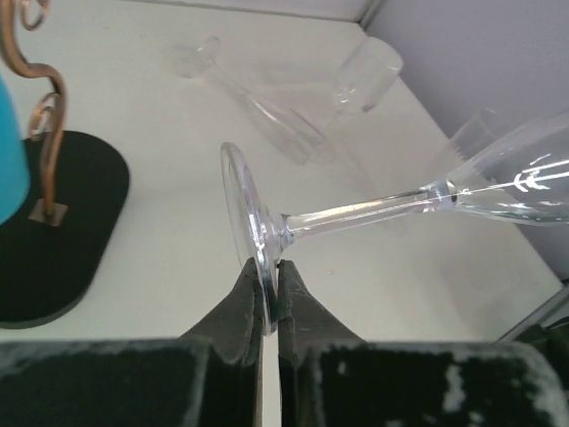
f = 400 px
Please report the distance between the lens and point (78, 289). Answer in a sentence.
The camera is separated from point (78, 289) by 0.348 metres.
Please report the distance between the lens and point (455, 203). Answer in a sentence.
The camera is separated from point (455, 203) by 0.150 metres.
Please report the distance between the lens and point (367, 33). Answer in a sentence.
The camera is separated from point (367, 33) by 0.970 metres.
Please report the distance between the lens and point (252, 324). Answer in a sentence.
The camera is separated from point (252, 324) by 0.091 metres.
Please report the distance between the lens and point (144, 242). Answer in a sentence.
The camera is separated from point (144, 242) by 0.416 metres.
Please report the distance between the lens and point (506, 43). Answer in a sentence.
The camera is separated from point (506, 43) by 0.738 metres.
What's the depth of point (233, 32) in this frame? Answer in a sentence.
Point (233, 32) appears at a camera distance of 0.705 metres.
Tell me the distance between point (144, 242) and point (252, 324). Answer in a sentence.
The Euclidean distance from point (144, 242) to point (252, 324) measures 0.354 metres.
